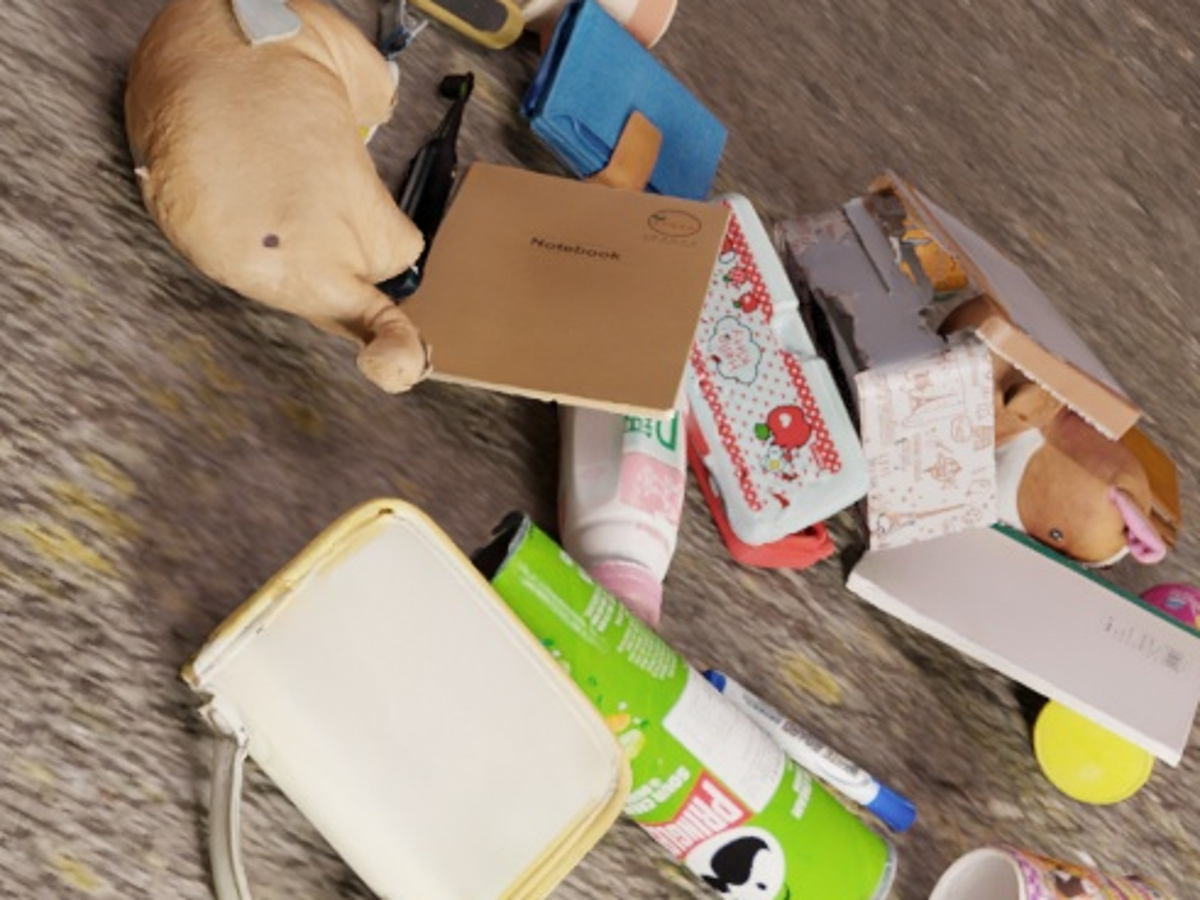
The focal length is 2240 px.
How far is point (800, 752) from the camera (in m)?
1.12
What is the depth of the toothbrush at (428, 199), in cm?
118.0
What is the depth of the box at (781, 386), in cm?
122.9
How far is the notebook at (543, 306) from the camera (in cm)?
114.1
